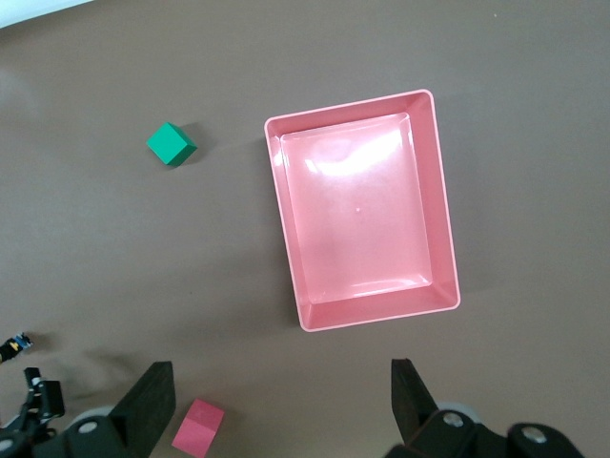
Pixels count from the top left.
What distance separates the pink bin seen at 445,230 from the camera?
539 millimeters
Give the depth of the spot at 276,340 relative to the camera.
668 millimeters
the depth at the spot at 579,138?
603 millimeters
Length of the straight line joining the pink bin seen at 445,230 and the spot at 559,321?
306 millimeters
Find out if the spot at 559,321 is farther than 1400 millimeters from the camera
Yes or no?
No
Estimate the distance between the camera and the spot at 242,18.
601 millimeters
From the camera, how far is the spot at 347,19?
595 millimeters
